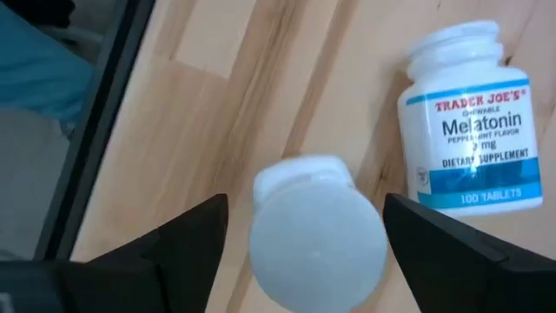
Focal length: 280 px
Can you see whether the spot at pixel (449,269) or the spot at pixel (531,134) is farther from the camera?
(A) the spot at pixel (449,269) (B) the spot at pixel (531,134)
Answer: (B)
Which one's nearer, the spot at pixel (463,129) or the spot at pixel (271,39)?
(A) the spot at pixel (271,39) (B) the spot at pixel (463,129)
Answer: (B)
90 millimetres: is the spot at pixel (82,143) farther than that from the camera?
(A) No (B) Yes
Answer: (B)
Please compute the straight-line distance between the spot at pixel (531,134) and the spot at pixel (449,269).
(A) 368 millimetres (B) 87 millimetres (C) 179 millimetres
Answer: (B)
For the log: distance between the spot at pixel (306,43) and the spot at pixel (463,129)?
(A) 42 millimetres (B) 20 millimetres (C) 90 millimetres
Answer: (C)
